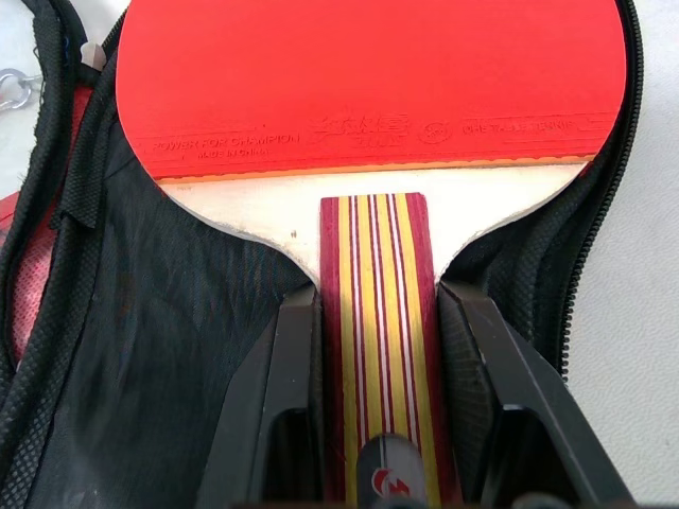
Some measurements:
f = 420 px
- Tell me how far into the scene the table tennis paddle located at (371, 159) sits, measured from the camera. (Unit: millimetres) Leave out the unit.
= 105
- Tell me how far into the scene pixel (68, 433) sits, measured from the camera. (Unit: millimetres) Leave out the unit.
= 100
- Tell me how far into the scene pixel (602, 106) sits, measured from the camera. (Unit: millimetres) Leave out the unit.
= 109
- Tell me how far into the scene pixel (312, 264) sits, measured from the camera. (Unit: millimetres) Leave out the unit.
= 93
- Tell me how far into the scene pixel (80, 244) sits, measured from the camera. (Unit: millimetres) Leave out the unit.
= 121
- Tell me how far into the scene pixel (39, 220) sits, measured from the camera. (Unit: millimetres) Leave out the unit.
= 127
